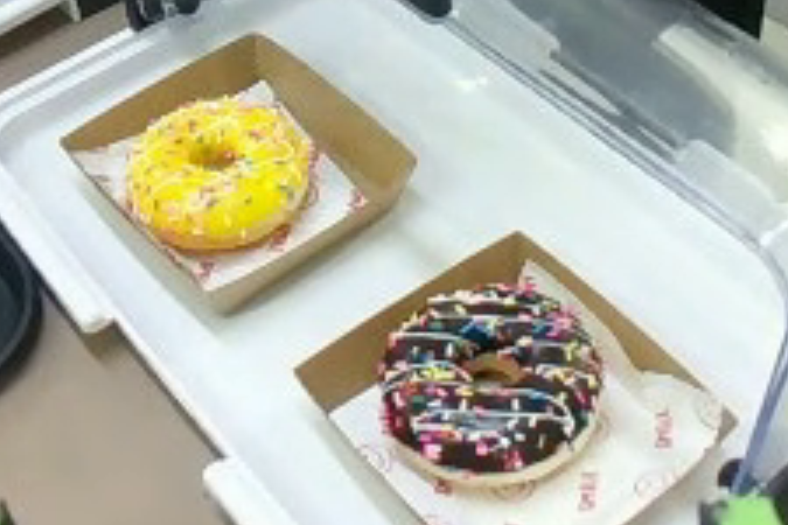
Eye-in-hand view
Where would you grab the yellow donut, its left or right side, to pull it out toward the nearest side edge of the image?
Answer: Left
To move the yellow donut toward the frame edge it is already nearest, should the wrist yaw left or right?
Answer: Right
